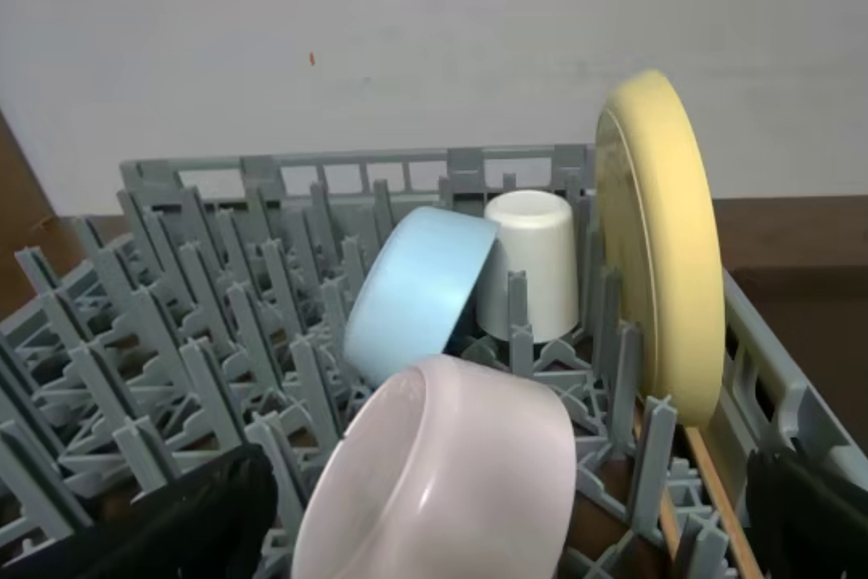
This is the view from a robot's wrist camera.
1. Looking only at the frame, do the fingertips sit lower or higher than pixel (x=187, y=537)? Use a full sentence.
In the frame, the fingertips appear higher than pixel (x=187, y=537).
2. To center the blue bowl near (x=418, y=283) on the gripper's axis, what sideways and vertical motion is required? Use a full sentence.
The sideways and vertical offset from the gripper's axis to the blue bowl near (x=418, y=283) is 0.042 m left and 0.036 m down.
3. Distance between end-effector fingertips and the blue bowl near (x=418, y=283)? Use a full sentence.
Measured from the fingertips, the blue bowl near (x=418, y=283) is 0.169 m away.
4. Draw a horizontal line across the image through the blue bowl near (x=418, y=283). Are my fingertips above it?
No.
